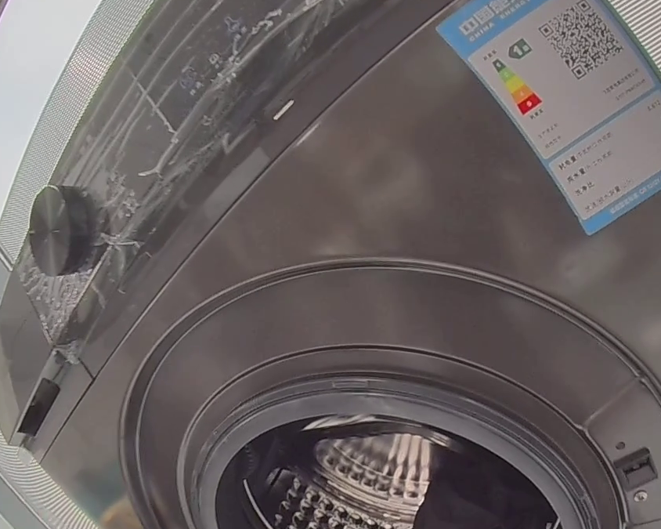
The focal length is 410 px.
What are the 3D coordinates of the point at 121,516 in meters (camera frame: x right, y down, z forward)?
(-0.216, 0.244, 0.325)

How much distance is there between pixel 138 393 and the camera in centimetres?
27.1

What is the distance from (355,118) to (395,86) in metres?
0.022

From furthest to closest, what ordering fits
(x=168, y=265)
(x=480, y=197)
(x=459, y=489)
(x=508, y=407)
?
(x=459, y=489) → (x=168, y=265) → (x=508, y=407) → (x=480, y=197)

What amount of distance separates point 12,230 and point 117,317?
1.377 m

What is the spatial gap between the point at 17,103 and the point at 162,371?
134.1cm

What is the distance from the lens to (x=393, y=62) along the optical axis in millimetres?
180

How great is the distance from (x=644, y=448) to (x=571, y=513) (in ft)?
0.201

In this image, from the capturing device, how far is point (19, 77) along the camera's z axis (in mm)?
1070

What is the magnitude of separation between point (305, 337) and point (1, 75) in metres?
1.521

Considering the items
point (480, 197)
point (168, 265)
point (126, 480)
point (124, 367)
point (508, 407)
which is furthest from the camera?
point (126, 480)

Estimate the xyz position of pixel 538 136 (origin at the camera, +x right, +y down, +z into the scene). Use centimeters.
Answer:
(8.8, -5.8, 17.0)

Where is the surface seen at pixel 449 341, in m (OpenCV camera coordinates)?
(0.062, 0.037, 0.206)

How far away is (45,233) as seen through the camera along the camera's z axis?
24.6 centimetres

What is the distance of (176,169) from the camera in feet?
0.693

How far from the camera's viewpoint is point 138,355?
25.8cm

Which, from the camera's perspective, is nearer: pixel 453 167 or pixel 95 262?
pixel 453 167

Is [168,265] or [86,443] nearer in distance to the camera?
[168,265]

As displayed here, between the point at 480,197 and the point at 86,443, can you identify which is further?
the point at 86,443

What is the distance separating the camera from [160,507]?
30.6 centimetres

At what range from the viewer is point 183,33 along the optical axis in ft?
0.663

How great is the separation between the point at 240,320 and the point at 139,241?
0.248 feet

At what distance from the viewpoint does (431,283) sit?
199 mm
